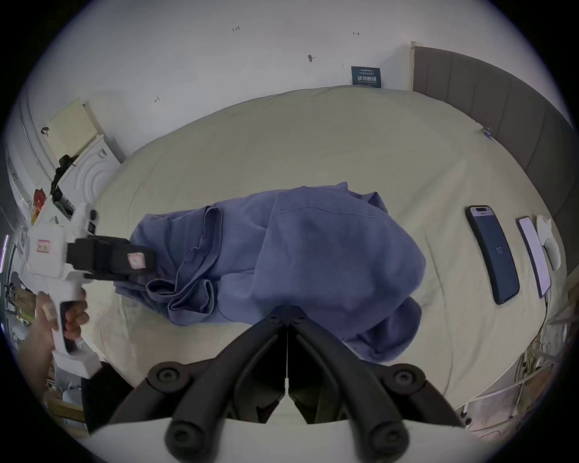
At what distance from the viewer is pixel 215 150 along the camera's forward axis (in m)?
0.370

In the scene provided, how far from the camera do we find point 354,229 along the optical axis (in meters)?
0.115

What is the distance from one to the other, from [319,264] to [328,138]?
286 mm

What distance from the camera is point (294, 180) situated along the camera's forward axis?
246mm

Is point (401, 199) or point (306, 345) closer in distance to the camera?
point (306, 345)

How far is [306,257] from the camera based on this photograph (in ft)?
0.359

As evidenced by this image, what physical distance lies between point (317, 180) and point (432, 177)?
0.191 metres

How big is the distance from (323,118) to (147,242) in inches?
17.73

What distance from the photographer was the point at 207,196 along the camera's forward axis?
26.6cm

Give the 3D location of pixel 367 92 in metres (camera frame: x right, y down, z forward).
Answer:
(0.329, -0.586, 0.513)

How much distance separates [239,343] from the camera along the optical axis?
0.063m

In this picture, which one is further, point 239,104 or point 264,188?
point 239,104

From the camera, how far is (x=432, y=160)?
21.8 centimetres

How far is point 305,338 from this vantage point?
0.223 ft

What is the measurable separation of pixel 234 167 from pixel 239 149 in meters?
0.073

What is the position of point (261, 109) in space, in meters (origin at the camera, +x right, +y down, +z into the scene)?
(-0.106, -0.453, 0.527)

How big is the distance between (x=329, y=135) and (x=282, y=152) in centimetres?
10.6

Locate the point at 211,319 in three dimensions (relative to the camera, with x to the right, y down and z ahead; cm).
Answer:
(-8.0, 9.0, 15.1)

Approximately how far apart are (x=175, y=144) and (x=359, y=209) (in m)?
0.743

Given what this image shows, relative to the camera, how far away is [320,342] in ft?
0.210

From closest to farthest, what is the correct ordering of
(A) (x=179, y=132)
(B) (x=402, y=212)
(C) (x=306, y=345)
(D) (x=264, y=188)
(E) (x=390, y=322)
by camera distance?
(C) (x=306, y=345)
(E) (x=390, y=322)
(B) (x=402, y=212)
(D) (x=264, y=188)
(A) (x=179, y=132)

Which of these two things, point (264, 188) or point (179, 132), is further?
point (179, 132)

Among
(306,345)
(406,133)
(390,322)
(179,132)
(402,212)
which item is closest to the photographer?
(306,345)
